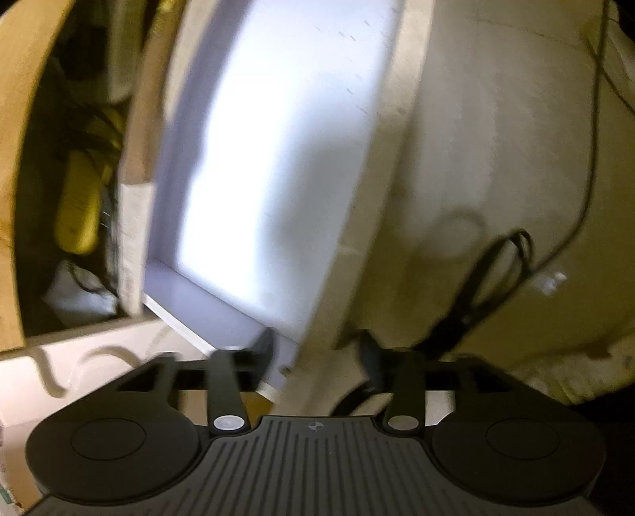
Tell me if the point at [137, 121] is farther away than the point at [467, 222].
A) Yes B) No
B) No
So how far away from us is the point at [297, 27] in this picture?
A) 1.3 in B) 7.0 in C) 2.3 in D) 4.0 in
B) 7.0 in
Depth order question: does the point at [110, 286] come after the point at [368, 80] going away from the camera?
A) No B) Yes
B) Yes
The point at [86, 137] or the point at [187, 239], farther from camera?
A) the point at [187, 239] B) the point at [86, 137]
A) the point at [187, 239]
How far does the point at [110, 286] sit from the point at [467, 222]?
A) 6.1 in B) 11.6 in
B) 11.6 in
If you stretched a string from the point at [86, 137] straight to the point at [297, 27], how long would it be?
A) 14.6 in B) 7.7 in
B) 7.7 in
